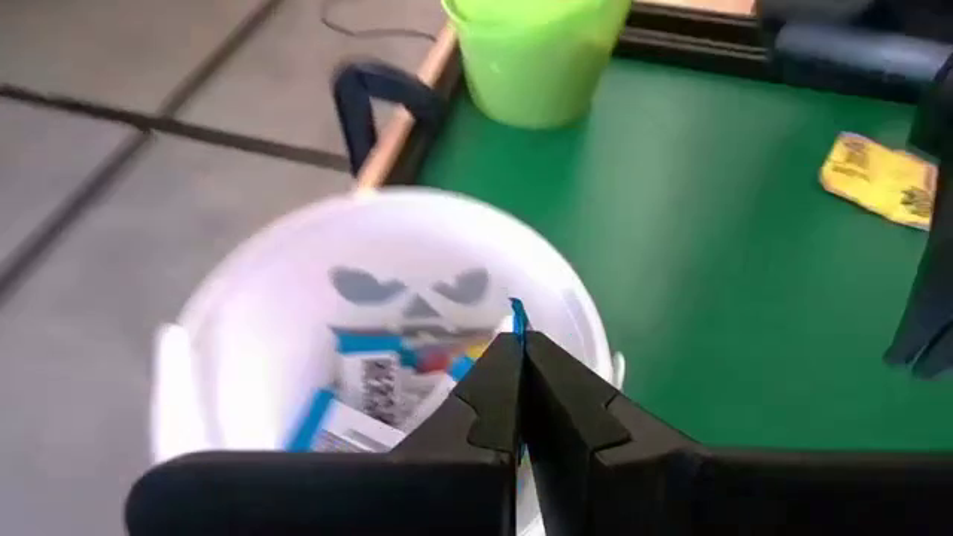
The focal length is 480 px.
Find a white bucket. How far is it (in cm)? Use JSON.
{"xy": [243, 364], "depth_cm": 18.8}
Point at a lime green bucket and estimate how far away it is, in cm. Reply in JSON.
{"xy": [538, 43], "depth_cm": 31.8}
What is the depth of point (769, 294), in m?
0.307
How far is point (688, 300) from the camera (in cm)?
30.4
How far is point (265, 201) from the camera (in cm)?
146.3
